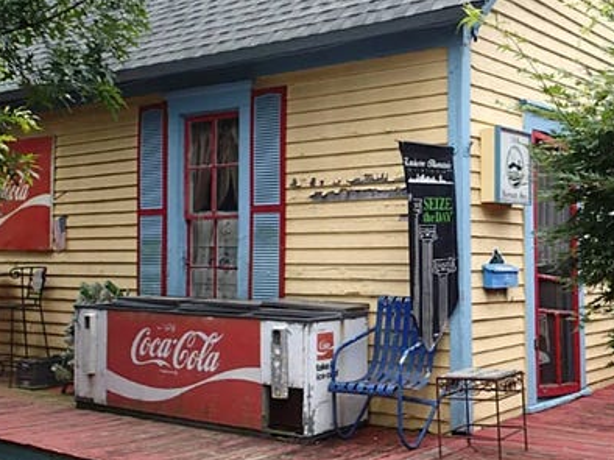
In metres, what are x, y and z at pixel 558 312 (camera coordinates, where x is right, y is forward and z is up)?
(2.16, 6.90, -0.71)

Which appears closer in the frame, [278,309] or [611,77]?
[611,77]

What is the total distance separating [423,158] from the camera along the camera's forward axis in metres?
5.46

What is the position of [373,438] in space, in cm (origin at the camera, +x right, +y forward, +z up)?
(47, 579, -148)

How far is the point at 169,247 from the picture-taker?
7743 mm

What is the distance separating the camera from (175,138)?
772cm

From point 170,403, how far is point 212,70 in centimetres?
287

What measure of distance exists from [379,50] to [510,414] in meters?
2.92

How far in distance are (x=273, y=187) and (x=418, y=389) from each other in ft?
7.02

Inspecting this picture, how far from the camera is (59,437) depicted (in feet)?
19.2

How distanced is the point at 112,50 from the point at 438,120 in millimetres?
2579

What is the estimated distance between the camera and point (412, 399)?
542cm

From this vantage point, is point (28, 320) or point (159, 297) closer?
point (159, 297)

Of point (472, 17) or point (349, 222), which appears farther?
point (349, 222)

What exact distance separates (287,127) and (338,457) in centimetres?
283

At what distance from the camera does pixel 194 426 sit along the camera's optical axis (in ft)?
20.6

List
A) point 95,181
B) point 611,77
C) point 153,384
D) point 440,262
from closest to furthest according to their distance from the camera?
point 611,77
point 440,262
point 153,384
point 95,181

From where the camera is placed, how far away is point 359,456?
5257mm

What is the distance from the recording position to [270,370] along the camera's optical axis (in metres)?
5.76

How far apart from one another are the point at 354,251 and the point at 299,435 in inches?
57.5

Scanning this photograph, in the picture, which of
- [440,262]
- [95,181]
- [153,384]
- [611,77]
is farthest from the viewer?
[95,181]

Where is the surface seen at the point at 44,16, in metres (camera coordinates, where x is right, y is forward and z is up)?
(-1.73, 5.62, 1.41)

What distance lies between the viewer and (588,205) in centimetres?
335
